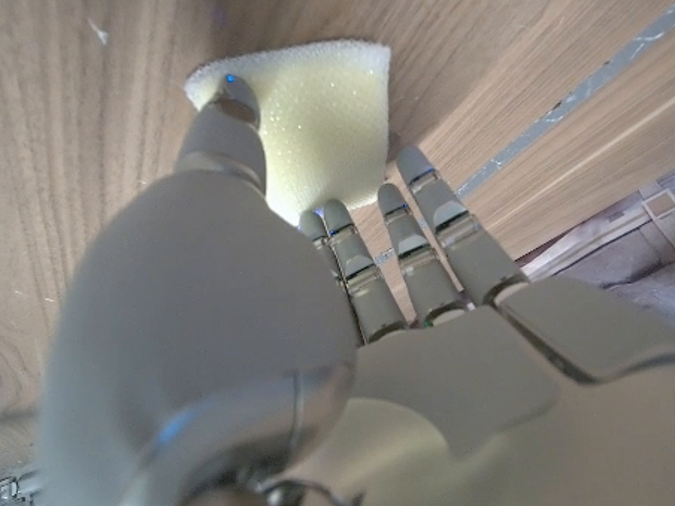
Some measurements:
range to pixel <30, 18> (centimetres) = 10.3
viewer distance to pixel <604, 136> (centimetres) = 24.0
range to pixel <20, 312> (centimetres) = 23.7
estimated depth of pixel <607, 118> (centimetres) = 21.9
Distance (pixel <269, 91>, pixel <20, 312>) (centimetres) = 23.1
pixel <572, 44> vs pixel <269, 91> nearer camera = pixel <269, 91>
